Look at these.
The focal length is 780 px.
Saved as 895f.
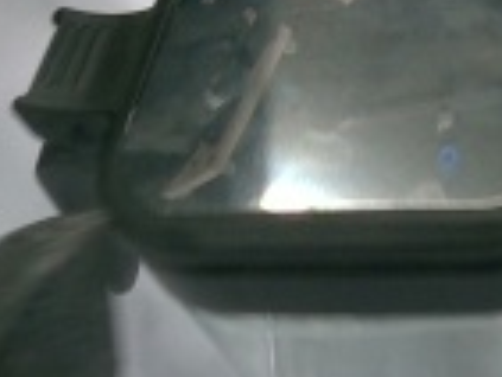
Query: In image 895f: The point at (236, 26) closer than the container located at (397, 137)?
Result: no
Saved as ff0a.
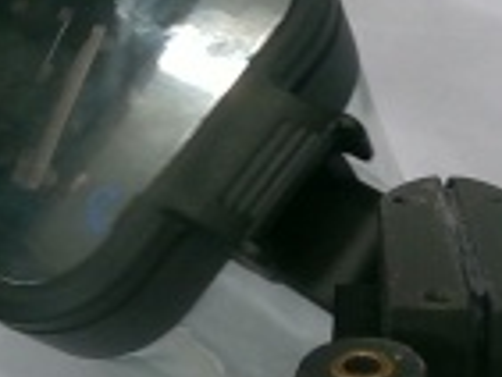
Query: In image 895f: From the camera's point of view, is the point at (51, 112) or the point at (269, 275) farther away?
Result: the point at (51, 112)
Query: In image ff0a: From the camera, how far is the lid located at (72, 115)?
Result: roughly 13.6 cm
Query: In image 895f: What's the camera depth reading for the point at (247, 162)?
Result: roughly 11.5 cm
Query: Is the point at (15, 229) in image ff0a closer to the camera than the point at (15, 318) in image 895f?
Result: no
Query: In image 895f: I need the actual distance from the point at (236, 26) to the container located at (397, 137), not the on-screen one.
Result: roughly 3.8 cm
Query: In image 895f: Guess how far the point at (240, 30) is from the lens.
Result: roughly 13.3 cm
